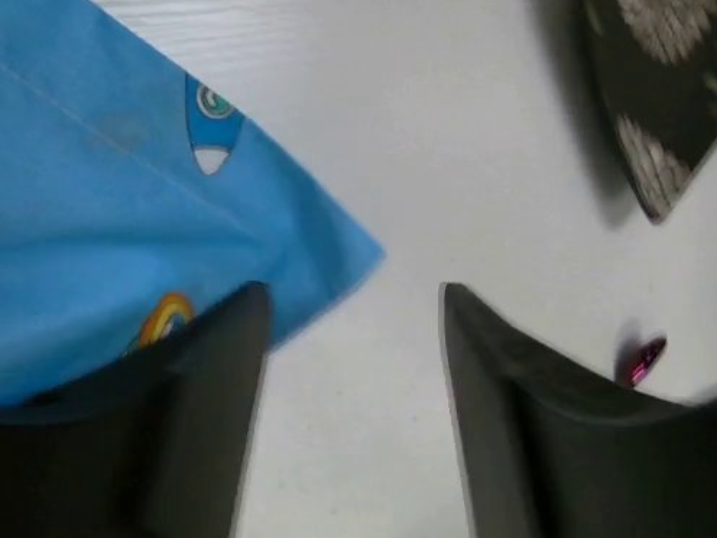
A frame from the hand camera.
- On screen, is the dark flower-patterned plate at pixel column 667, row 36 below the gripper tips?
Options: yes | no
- no
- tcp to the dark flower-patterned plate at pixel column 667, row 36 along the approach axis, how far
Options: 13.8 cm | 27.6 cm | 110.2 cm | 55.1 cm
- 27.6 cm
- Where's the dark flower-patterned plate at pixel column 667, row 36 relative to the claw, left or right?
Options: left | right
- right
